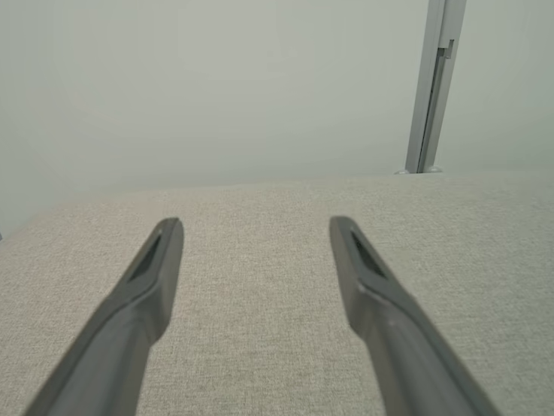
What is the distance between the camera and the spot at pixel column 289, row 13? Answer: 648 mm
What's the distance from my viewpoint to the spot at pixel column 531, row 289? Answer: 290 mm
Compared with the spot at pixel column 274, row 64, is the spot at pixel column 210, row 235 farther from the camera? Answer: no
Please verify whether the lens is less than 390 mm from the spot at pixel column 389, row 54. Answer: no
does the spot at pixel column 485, row 106 sit further than 400 mm away from the lens Answer: yes
I'd like the distance from the camera to the spot at pixel column 147, row 177. Answer: 781 mm
Compute the norm of the vector from the spot at pixel column 531, row 289 to the spot at pixel column 389, row 54. Answer: 539 mm
